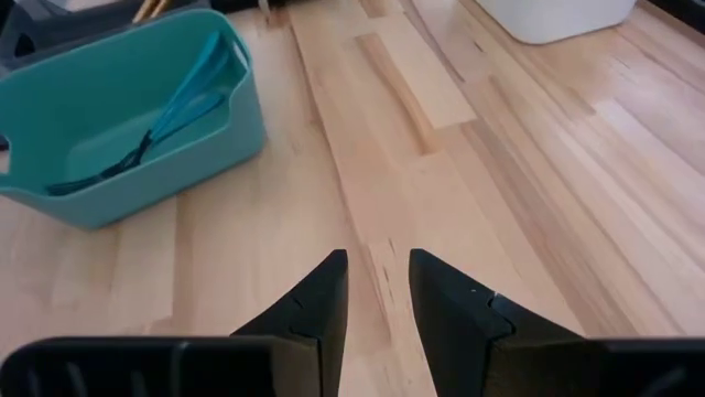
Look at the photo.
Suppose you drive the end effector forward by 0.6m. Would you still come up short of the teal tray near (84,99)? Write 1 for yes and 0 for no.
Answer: 0
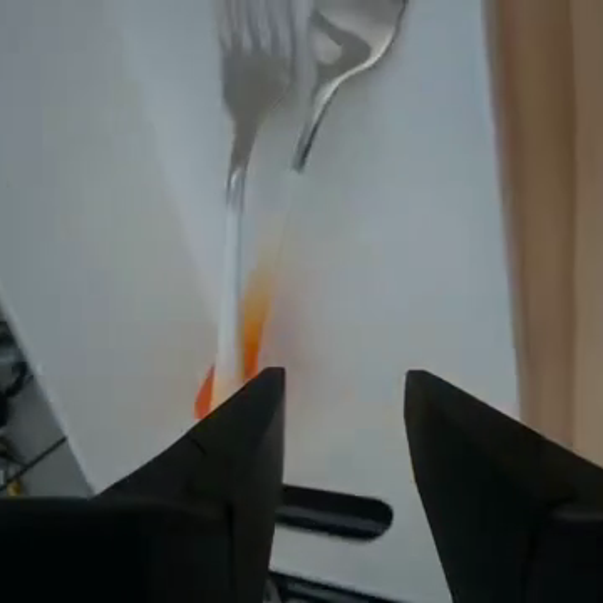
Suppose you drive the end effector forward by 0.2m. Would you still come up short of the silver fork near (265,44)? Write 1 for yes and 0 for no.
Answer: 0
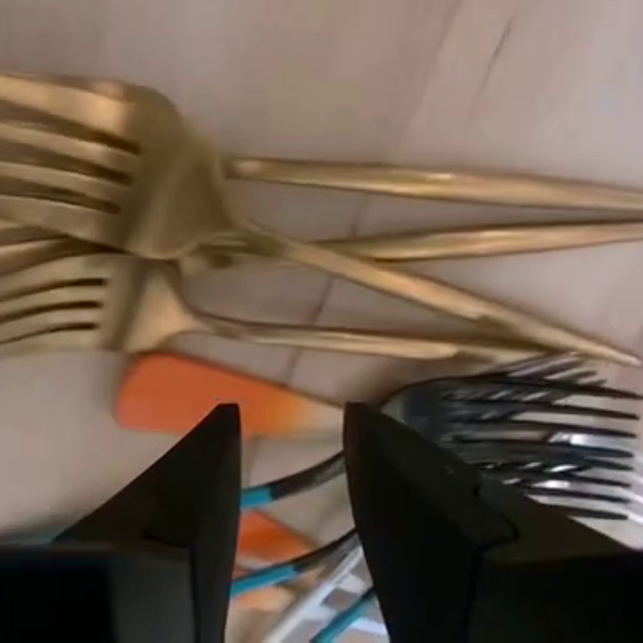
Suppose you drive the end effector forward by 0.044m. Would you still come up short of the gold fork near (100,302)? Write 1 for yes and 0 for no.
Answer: 0
